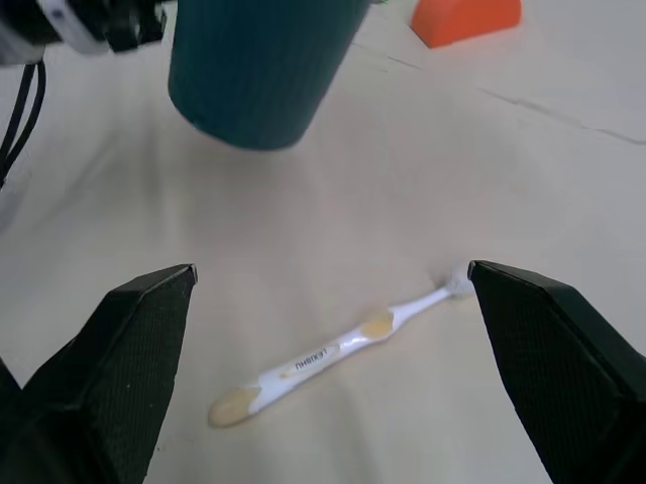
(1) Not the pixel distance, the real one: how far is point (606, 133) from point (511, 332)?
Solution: The distance is about 31.6 cm.
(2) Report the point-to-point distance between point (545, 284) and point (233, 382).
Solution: Best guess: 17.3 cm.
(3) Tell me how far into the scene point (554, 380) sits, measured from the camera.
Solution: 6.8 cm or so.
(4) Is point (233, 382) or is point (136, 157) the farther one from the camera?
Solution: Point (136, 157).
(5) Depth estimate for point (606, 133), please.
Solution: About 31.3 cm from the camera.
